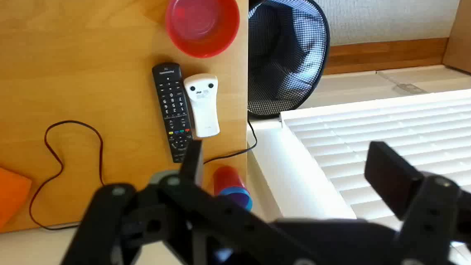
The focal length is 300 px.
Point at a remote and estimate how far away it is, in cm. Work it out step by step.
Location: (166, 71)
Edge pixels: (162, 114), (187, 109)
Size in pixels = √((187 − 162)² + (114 − 109)²) = 25 px
Real size ≈ 4.8 cm
Distance from the camera = focal length × real size / size in pixels = 300 × 4.8 / 25 = 57.6 cm
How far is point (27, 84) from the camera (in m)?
0.53
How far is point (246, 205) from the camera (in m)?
0.62
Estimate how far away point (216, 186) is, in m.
0.64
